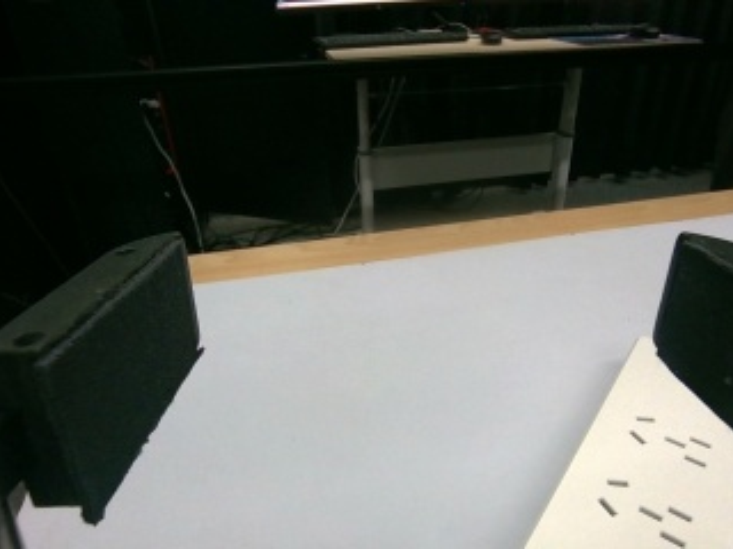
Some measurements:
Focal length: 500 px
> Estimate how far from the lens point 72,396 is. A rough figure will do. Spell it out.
Six centimetres
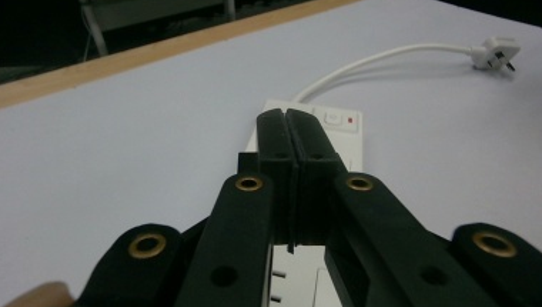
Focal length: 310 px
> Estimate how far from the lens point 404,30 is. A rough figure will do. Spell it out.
Forty-seven centimetres
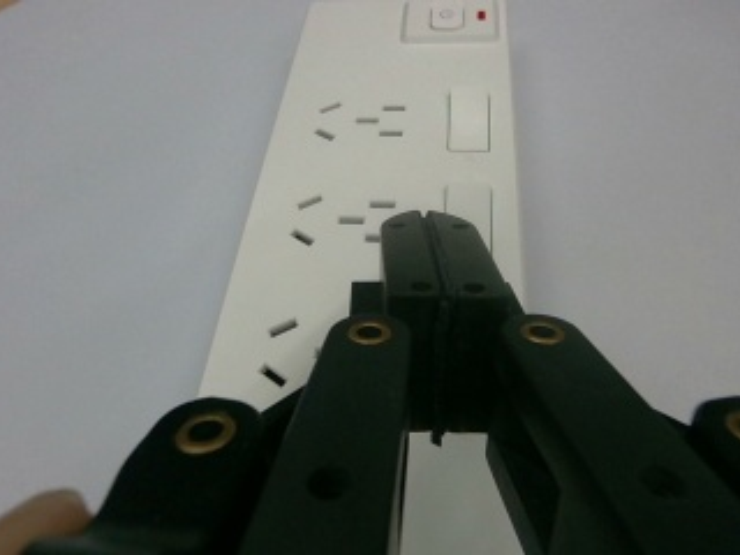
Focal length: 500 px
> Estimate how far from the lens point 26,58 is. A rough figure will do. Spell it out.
Twenty-eight centimetres
